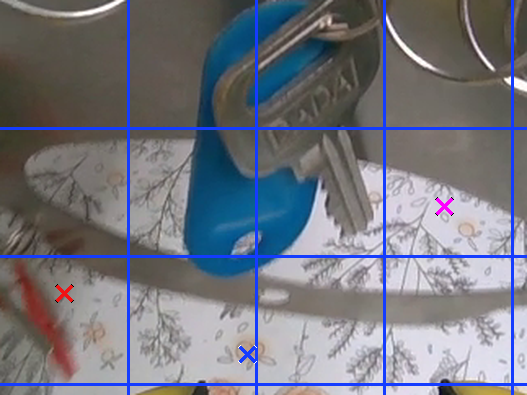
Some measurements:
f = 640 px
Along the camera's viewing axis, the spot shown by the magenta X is 362 millimetres out.
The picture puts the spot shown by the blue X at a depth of 308 millimetres.
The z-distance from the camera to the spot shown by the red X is 329 millimetres.
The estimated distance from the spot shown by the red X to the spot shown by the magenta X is 211 millimetres.
